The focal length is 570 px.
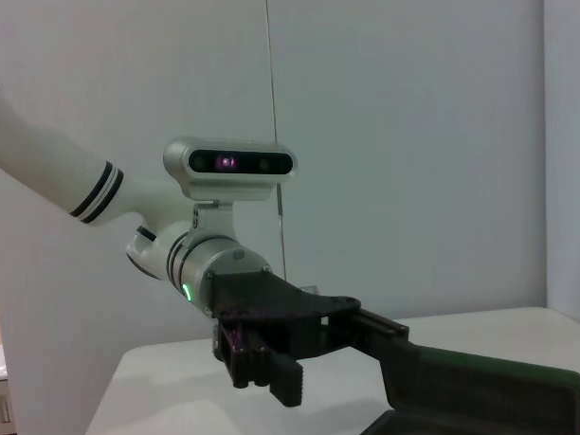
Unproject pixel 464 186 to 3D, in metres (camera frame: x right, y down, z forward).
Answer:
(0.238, -0.043, 0.783)

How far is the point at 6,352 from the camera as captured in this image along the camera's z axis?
769 mm

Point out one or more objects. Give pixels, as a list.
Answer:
- case (495, 394)

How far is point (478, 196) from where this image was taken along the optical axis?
787 mm

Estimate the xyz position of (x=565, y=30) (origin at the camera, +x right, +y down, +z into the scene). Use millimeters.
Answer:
(337, -229, 710)

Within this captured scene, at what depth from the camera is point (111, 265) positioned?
758mm

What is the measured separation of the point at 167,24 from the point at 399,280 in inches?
17.79

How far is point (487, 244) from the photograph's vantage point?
2.628ft

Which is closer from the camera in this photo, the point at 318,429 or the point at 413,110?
the point at 318,429

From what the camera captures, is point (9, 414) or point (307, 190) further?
point (9, 414)

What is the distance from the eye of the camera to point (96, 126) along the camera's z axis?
28.42 inches

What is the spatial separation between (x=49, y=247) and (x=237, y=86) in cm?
31.8

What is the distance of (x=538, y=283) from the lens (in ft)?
2.684

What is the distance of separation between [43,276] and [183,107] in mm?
286

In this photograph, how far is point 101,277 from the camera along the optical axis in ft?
2.494

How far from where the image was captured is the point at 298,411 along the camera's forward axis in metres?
0.555

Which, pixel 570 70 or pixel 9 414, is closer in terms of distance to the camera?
pixel 570 70

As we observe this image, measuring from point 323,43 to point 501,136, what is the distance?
10.63 inches
